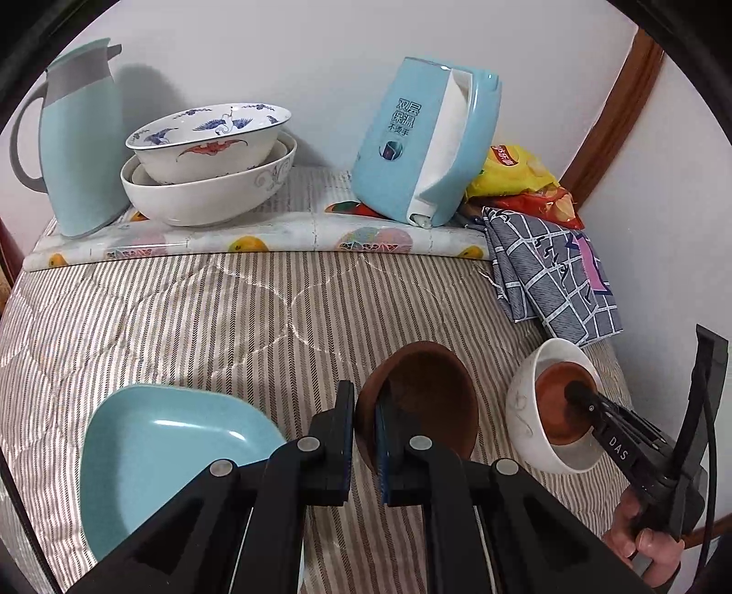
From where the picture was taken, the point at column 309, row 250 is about 0.26 meters away.
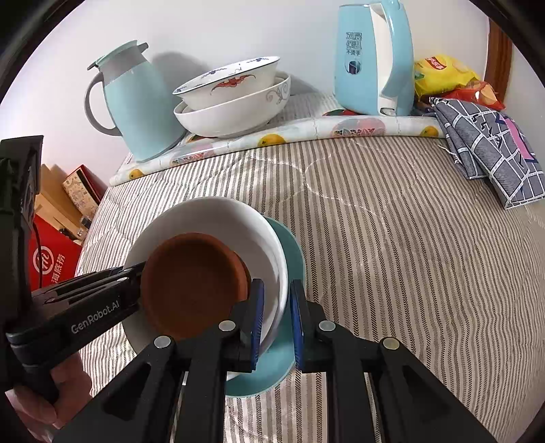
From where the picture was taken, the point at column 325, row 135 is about 0.26 meters away.
